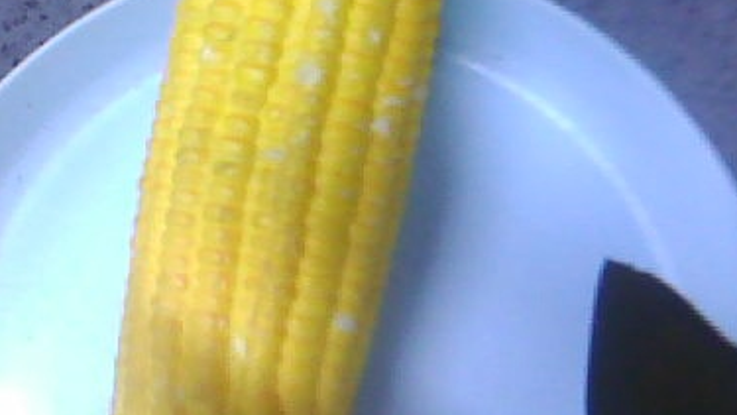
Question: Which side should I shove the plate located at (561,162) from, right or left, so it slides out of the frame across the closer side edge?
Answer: left

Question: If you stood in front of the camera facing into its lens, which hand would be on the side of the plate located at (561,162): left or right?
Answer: left

